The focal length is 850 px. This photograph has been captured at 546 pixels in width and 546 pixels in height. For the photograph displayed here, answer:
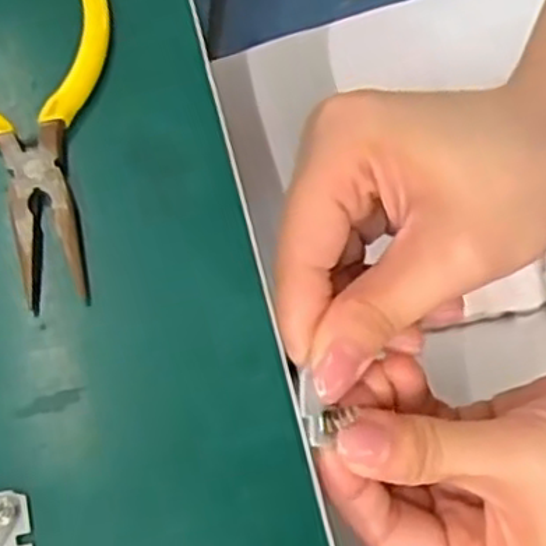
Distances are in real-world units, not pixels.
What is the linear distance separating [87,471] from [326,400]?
70 millimetres

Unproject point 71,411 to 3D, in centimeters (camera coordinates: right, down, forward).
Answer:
(-5.8, 4.0, 24.4)

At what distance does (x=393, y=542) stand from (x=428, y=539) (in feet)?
0.036

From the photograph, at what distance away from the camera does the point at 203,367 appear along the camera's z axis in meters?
0.249

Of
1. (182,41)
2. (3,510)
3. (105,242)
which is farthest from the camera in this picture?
(182,41)

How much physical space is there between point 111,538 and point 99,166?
11.2 centimetres

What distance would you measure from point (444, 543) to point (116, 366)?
0.111 meters

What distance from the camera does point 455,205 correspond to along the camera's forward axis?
0.237m

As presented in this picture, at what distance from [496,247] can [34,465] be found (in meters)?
0.142

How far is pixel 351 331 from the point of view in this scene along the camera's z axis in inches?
9.56

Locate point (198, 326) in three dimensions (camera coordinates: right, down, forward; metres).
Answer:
(-0.022, 0.016, 0.253)

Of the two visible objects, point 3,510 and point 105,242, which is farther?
point 105,242

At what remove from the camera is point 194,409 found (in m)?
0.246

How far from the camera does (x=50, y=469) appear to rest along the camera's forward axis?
0.237 metres

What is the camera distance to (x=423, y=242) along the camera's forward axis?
0.240 meters

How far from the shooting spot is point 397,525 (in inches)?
10.24

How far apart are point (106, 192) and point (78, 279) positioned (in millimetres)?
30

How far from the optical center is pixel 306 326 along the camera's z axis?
0.246m

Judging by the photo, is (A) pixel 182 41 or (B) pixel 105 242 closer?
(B) pixel 105 242

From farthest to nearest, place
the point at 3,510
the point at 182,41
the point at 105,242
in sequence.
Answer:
1. the point at 182,41
2. the point at 105,242
3. the point at 3,510

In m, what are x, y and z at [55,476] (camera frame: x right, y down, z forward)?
(-0.061, 0.057, 0.237)

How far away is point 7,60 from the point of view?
0.282 metres

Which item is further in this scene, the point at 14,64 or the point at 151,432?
the point at 14,64
